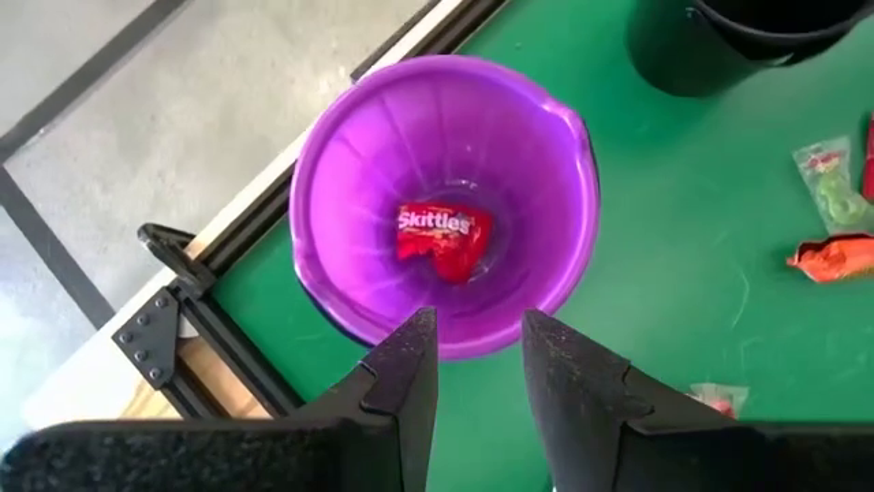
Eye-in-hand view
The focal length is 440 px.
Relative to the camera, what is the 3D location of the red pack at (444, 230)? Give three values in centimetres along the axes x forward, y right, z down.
(34.4, 0.3, -1.6)
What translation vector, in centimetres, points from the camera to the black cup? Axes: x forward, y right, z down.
(28.2, 16.9, -13.5)
